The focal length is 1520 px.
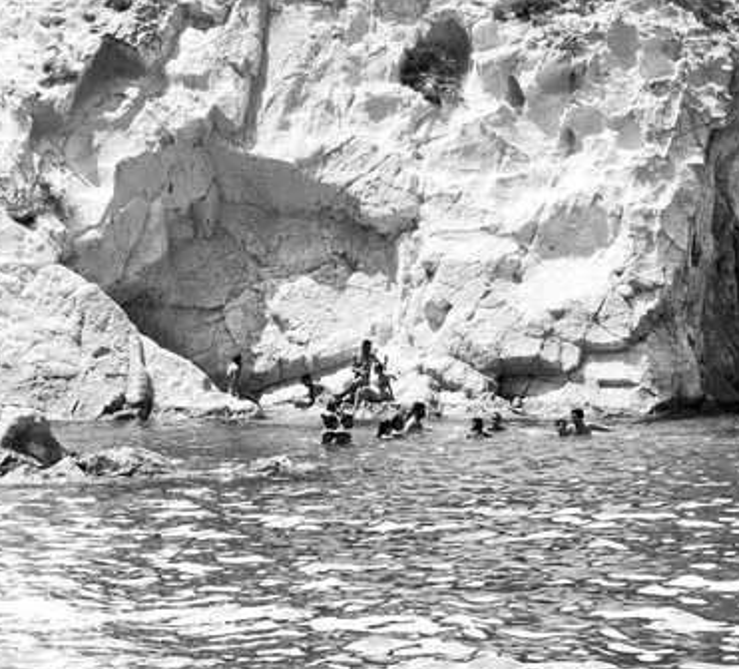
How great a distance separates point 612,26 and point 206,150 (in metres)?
13.4

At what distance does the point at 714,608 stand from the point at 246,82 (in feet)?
119

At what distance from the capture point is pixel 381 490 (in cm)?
2585

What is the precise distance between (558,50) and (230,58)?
35.6ft

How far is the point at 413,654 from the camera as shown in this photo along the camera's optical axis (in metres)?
14.0

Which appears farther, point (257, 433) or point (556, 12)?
point (556, 12)

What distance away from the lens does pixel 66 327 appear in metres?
44.9

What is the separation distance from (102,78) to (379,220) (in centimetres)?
1095

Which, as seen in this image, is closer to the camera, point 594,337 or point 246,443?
point 246,443

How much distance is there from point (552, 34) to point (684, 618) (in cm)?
3412

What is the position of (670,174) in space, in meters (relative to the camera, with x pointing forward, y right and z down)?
(44.09, 8.64, -4.61)

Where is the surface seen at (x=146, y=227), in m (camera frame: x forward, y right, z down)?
(48.10, -7.09, -3.39)

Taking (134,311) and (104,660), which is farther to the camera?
(134,311)

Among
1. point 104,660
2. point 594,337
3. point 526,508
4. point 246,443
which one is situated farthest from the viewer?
point 594,337

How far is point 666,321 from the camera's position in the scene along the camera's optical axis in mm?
43122

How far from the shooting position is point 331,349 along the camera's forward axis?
4699cm

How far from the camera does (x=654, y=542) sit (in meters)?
19.6

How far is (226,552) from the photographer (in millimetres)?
19563

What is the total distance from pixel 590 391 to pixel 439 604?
26696 millimetres

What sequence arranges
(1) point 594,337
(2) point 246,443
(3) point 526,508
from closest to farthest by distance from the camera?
(3) point 526,508
(2) point 246,443
(1) point 594,337

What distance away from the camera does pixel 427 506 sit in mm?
23668

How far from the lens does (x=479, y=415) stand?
4080 cm

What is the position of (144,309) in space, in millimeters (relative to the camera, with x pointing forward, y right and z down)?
(49010, -7283, -805)
